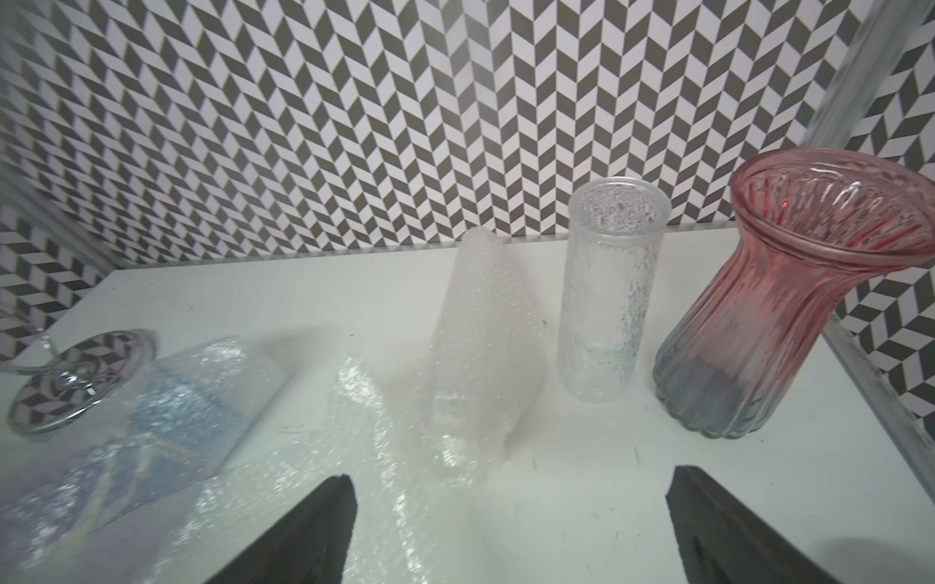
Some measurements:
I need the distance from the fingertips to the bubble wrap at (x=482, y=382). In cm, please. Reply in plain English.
Straight-line range from the fingertips to the bubble wrap at (x=482, y=382): 20.0 cm.
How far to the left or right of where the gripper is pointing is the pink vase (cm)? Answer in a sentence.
Relative to the jaws, the side-to-side position of the pink vase is 22.1 cm to the right.
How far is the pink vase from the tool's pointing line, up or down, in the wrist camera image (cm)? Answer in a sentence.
Looking through the wrist camera, the vertical separation between the gripper's forward line and the pink vase is 4.2 cm up.
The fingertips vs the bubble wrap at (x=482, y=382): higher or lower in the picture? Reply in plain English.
The fingertips are lower in the picture.
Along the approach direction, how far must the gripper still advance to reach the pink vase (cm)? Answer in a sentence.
For the fingertips to be even with the pink vase, the arm must advance 14.7 cm.
